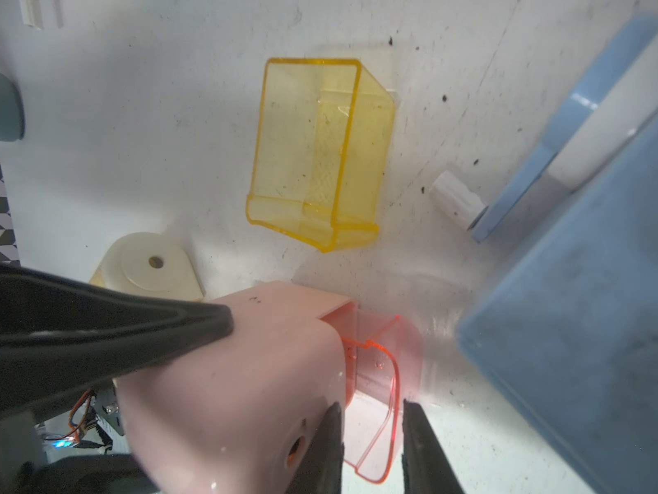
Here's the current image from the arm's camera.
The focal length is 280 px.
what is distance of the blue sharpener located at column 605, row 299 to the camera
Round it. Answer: 5 cm
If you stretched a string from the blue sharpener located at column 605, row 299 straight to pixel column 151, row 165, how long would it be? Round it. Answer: 26 cm
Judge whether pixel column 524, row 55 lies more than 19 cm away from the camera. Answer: nope
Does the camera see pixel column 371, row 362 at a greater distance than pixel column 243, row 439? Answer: yep
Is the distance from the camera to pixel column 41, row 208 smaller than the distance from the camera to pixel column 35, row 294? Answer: nope
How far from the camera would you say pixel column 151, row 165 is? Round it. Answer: 22 cm
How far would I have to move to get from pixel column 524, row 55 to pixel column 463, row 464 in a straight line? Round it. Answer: 15 cm
